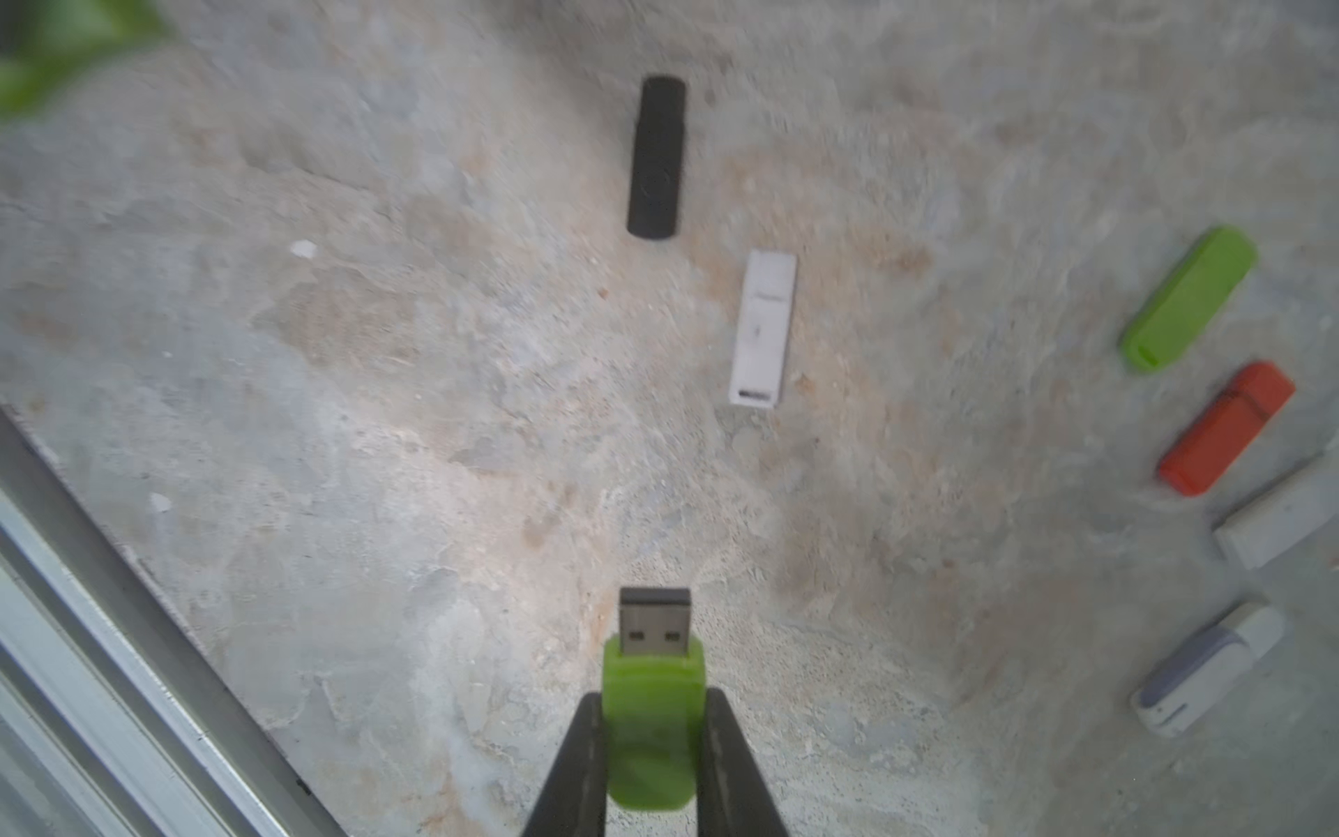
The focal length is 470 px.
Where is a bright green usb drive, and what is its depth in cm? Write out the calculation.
Location: (653, 687)
Edges: (602, 699), (704, 699)
Apparent size = 704 - 602 = 102 px
Actual size ~ 1.8 cm
Depth = focal length * actual size / apparent size = 470 * 1.8 / 102 = 8.3 cm
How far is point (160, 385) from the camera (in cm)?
18.6
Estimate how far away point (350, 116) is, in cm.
18.3
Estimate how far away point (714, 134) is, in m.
0.19
